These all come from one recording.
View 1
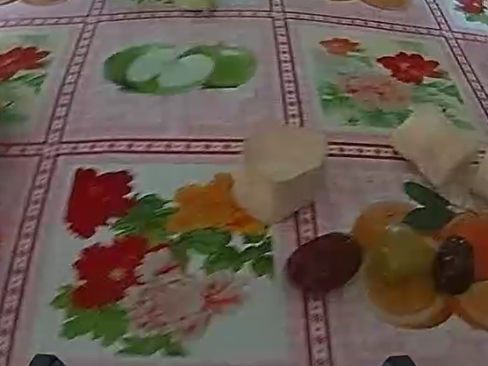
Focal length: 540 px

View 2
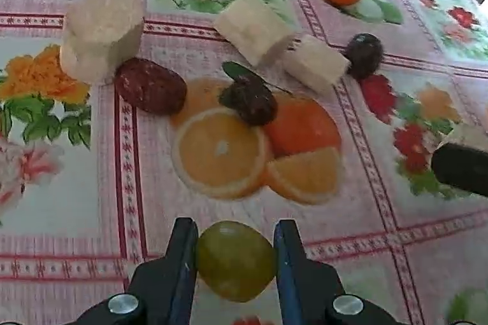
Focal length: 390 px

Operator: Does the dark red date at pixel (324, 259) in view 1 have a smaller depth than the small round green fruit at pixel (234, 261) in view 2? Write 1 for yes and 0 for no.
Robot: 0
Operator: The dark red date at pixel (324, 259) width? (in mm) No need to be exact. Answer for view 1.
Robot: approx. 22 mm
